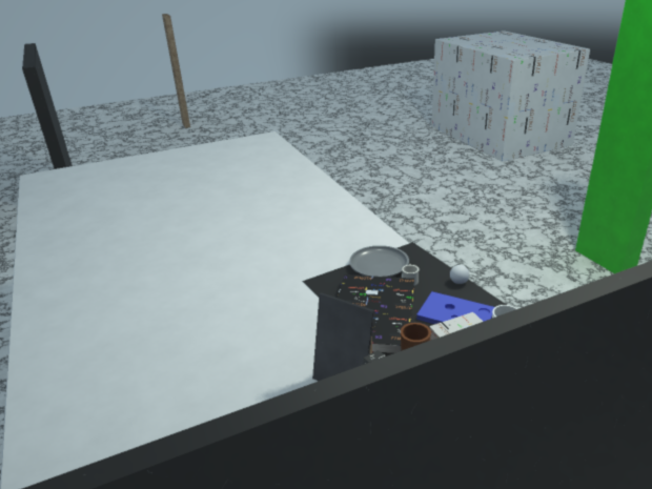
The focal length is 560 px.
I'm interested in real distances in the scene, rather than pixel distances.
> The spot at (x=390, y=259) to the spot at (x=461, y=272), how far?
18 centimeters
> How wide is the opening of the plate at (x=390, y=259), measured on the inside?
13 centimeters
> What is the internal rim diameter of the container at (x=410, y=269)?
3 centimeters
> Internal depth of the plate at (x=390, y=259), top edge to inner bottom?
1 centimeter
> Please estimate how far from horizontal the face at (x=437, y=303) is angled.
0 degrees
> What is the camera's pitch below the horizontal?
30 degrees
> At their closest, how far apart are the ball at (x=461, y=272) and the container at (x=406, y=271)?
7 centimeters
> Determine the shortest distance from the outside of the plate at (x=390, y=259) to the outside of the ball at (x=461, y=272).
10 centimeters
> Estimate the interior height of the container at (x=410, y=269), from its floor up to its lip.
3 centimeters
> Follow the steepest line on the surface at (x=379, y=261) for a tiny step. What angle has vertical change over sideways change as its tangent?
0 degrees
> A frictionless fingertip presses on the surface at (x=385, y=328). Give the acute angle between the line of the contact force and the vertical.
0 degrees
